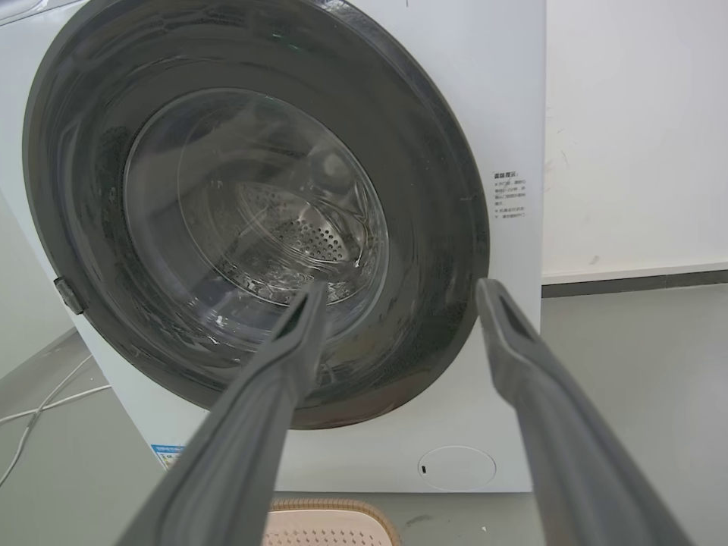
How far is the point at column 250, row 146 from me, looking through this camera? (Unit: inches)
Maybe 15.9in.

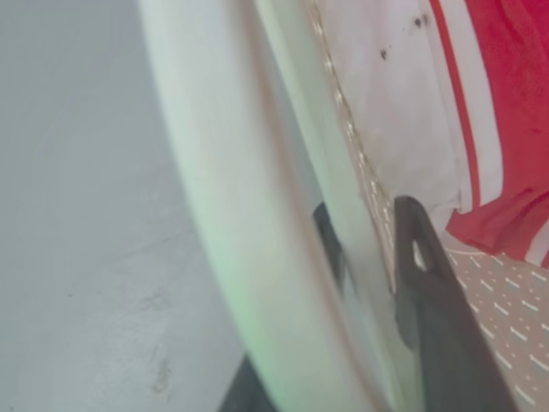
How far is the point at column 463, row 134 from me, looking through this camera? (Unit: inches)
Maybe 6.9in.

